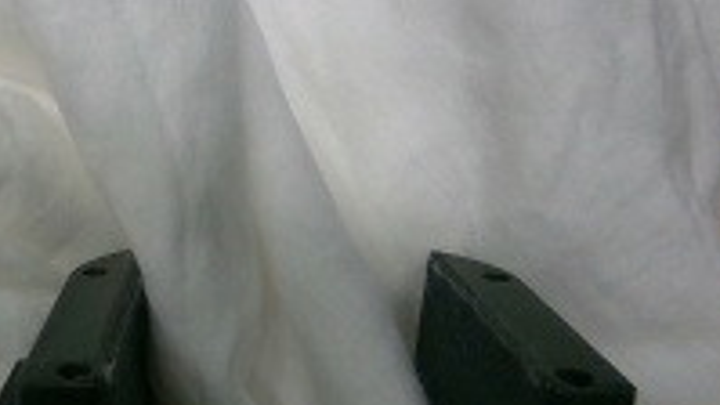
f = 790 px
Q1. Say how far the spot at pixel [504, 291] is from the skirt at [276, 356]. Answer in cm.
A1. 2.9

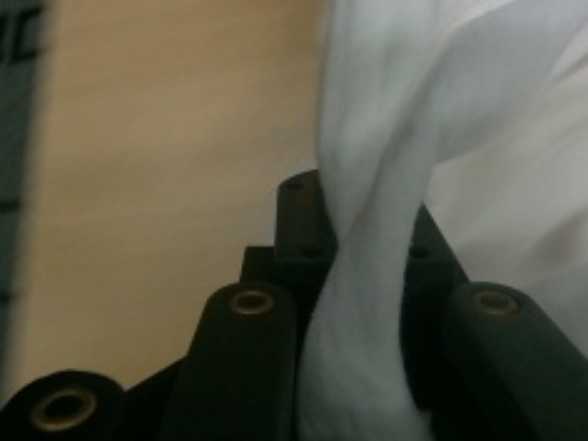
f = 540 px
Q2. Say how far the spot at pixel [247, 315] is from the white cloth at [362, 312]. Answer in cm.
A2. 1.7

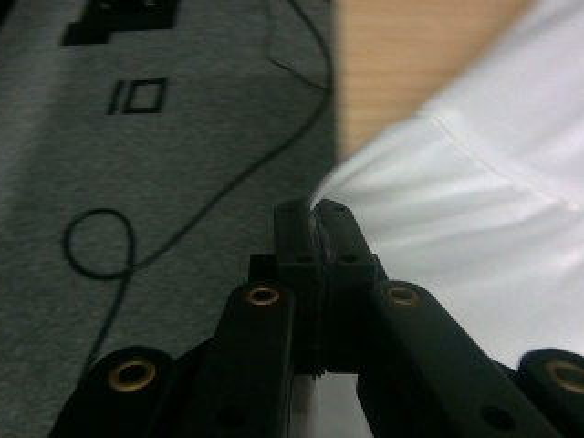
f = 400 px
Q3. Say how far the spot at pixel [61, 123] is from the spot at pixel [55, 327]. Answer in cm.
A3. 53.9

